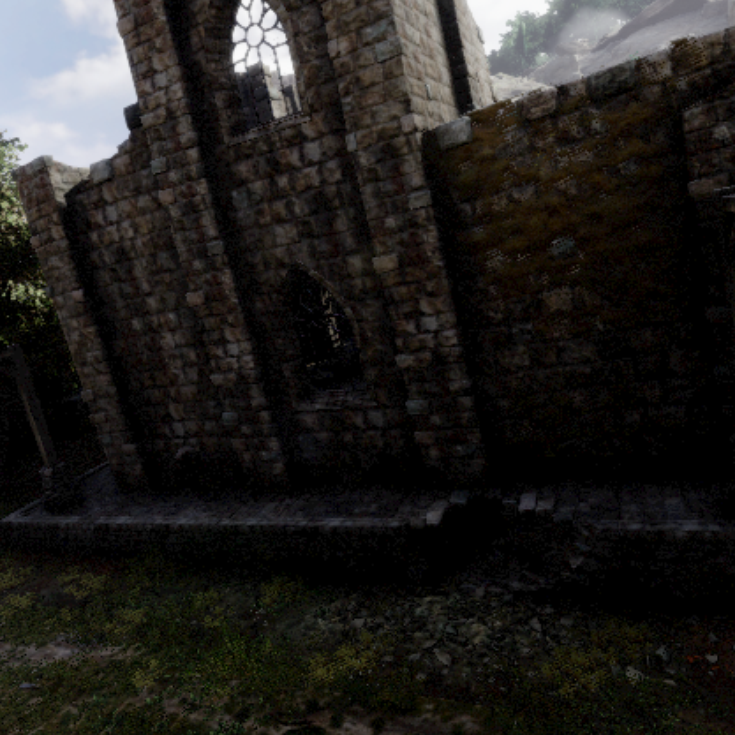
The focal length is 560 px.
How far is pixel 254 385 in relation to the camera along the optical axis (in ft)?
42.1

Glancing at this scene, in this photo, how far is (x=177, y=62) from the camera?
11.3m

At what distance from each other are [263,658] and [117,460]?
8433 millimetres

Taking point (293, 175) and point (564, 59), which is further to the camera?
point (564, 59)

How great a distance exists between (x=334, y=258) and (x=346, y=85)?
3272mm

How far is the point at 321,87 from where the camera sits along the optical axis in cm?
1063

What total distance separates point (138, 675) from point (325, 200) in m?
9.25

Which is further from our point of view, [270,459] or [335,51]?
[270,459]

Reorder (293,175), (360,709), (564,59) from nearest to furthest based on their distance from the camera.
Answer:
(360,709) → (293,175) → (564,59)

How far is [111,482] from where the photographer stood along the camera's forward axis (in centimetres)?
1722

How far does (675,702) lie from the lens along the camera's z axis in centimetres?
754

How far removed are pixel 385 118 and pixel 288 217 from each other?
2.89 metres

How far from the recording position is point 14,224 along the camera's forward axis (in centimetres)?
1798

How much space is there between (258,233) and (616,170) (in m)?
7.00

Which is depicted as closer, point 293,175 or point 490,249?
point 490,249

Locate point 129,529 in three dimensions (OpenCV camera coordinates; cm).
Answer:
(-578, 388, 1357)

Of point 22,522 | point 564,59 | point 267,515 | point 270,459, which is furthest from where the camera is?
point 564,59

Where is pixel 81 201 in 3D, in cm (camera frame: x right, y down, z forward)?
(-723, -421, 1367)

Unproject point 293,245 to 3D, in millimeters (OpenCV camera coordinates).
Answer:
(-1600, -2613, 11785)

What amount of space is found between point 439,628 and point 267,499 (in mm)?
5301

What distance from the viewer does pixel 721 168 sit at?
8.52m

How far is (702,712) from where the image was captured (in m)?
7.38

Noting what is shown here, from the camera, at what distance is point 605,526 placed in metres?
9.20
